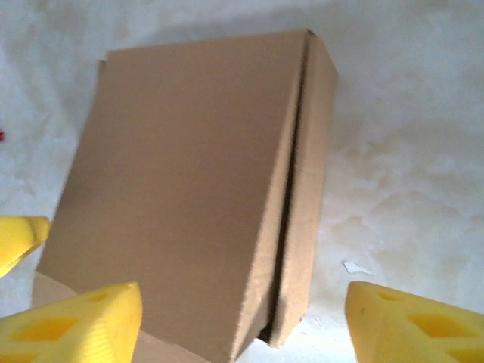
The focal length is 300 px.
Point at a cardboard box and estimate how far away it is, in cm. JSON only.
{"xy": [190, 200], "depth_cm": 14.6}
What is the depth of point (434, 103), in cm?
15.7
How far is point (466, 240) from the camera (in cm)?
15.0
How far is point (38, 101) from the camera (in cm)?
33.6
